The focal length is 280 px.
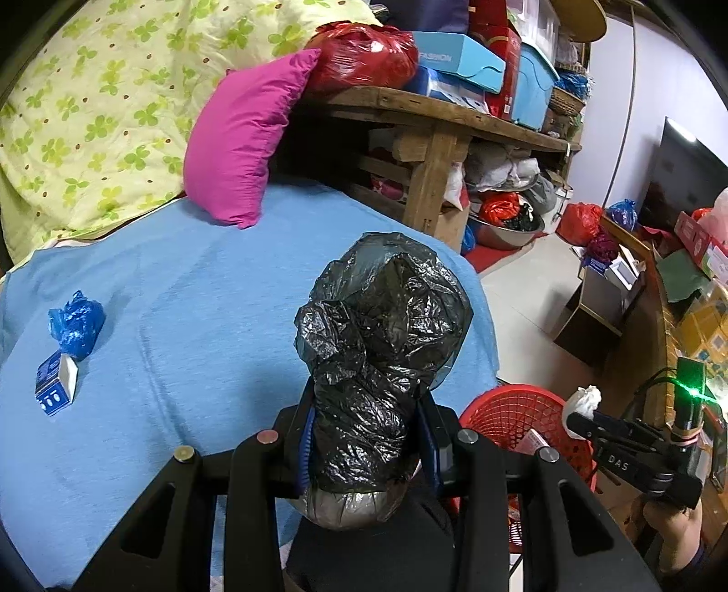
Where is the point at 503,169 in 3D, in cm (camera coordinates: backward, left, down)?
(-95.7, -58.5, -59.7)

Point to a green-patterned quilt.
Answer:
[91, 99]

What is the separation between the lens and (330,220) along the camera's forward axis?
0.51 m

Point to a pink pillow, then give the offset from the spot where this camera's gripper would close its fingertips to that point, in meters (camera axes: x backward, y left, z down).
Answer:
[241, 145], offset (-0.265, 0.215, -0.327)

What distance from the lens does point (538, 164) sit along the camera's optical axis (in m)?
1.41

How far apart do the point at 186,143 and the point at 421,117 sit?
769 mm

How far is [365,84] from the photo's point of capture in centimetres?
36.7

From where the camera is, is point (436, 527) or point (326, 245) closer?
point (436, 527)

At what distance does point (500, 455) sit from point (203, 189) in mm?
612

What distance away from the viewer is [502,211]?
1.10 metres

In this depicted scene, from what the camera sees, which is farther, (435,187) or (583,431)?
(435,187)

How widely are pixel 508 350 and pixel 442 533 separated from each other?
80.2 centimetres

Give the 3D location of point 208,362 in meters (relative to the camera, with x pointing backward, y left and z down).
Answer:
(-0.268, 0.169, 0.055)

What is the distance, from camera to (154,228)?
19.56 inches

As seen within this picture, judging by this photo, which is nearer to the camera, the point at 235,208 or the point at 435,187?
the point at 235,208

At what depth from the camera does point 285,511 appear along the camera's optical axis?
184mm

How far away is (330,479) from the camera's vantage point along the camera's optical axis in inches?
3.32

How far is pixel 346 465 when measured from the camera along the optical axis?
0.09 meters

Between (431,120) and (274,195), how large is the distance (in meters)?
0.39
